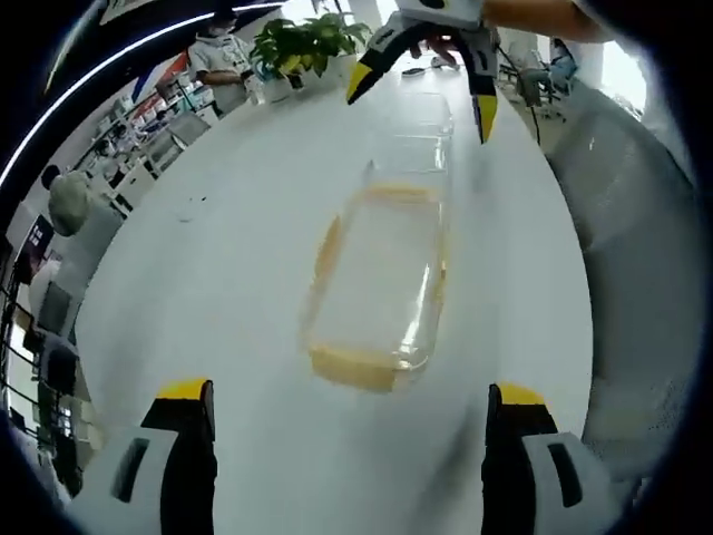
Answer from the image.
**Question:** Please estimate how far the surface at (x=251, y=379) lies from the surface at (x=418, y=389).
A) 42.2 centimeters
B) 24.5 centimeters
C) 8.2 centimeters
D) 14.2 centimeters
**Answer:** D

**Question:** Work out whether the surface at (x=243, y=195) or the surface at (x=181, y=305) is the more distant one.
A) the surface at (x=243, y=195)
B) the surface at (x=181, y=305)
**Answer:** A

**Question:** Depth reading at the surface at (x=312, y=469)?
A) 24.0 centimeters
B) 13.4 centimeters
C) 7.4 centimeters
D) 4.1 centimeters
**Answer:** B

